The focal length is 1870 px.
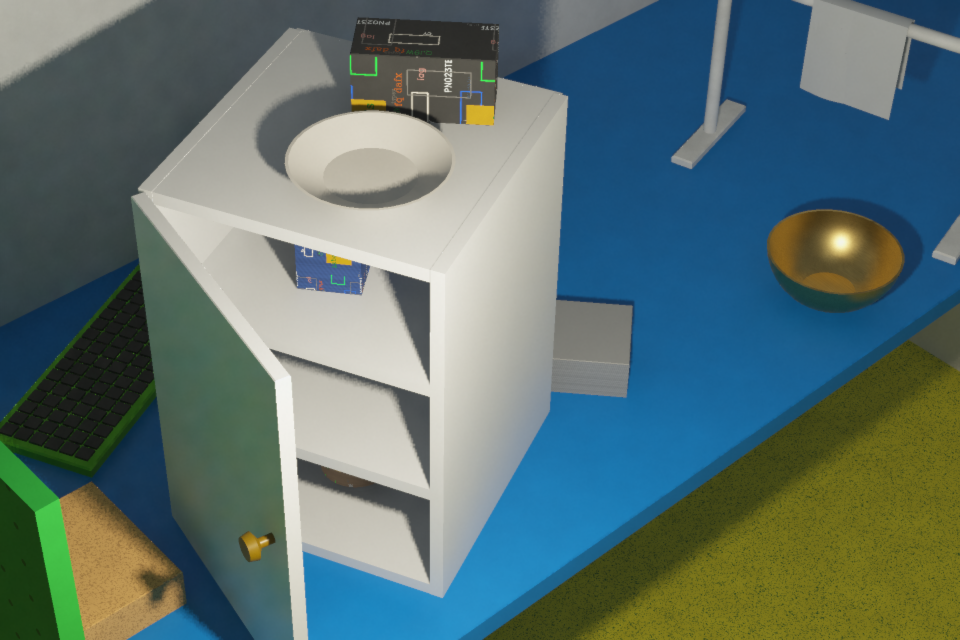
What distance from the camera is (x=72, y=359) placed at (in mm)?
2119

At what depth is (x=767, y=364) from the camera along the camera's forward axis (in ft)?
7.078

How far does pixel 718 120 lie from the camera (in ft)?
8.235

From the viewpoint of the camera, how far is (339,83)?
1.828 meters

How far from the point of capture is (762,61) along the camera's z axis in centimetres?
264.4

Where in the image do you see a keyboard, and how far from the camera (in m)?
(89,389), 2.084 m

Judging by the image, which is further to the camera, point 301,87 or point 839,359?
point 839,359

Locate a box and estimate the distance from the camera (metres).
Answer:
(591, 348), 2.096 metres

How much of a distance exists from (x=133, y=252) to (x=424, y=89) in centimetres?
65.0

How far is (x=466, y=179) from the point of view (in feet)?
5.617

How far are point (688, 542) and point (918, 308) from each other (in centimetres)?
77.6

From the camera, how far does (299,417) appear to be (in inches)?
73.26

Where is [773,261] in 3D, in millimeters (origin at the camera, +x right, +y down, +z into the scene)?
(345, -69, 2200)

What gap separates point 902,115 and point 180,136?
98.7 centimetres

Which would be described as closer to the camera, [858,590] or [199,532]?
[199,532]

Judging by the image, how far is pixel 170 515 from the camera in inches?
77.18

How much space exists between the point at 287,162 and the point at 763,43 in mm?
1177

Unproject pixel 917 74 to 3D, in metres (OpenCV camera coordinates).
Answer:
(0.614, -0.345, 2.626)

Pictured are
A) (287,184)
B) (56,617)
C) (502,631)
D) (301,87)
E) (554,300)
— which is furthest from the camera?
(502,631)
